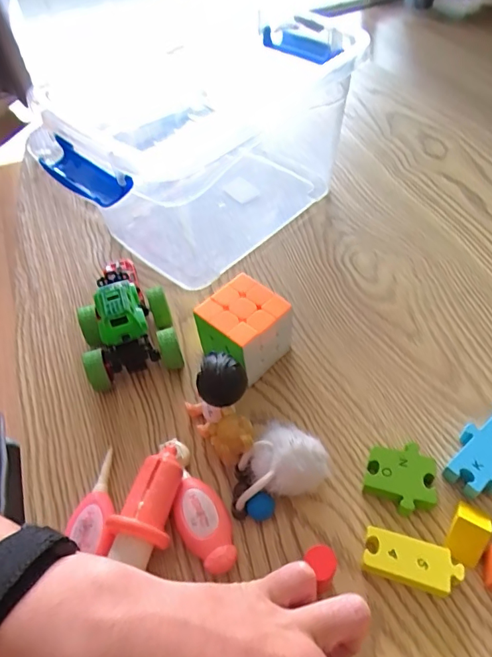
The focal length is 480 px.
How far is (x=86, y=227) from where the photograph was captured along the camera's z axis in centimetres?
53.7

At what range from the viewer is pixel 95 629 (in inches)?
6.92

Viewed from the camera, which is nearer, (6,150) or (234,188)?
(234,188)

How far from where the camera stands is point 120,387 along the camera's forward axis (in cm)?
39.8

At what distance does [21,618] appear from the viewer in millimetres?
176

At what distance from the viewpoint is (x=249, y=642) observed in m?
0.198

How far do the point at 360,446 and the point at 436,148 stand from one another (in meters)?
0.402

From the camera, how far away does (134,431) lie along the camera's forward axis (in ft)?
1.237

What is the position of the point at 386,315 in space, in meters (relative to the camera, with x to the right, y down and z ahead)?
(0.125, -0.011, 0.427)

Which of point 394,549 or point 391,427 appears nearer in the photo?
point 394,549

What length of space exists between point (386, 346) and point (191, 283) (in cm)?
18.9

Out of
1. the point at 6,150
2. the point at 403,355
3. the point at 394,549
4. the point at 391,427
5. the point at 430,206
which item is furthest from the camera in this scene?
the point at 6,150

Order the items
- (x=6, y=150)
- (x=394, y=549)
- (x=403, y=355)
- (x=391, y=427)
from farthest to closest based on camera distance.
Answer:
(x=6, y=150) > (x=403, y=355) > (x=391, y=427) > (x=394, y=549)

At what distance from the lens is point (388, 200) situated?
54.4 cm

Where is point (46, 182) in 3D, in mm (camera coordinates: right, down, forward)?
(-244, -178, 586)

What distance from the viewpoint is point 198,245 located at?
0.475 m

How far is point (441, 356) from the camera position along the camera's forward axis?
39.6cm

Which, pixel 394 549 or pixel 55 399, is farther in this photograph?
pixel 55 399

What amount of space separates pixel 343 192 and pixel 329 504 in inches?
14.29

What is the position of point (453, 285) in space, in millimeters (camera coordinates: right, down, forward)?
(190, -39, 439)

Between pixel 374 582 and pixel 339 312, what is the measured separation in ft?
0.716

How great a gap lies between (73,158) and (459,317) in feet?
1.164

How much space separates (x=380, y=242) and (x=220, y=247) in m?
0.162
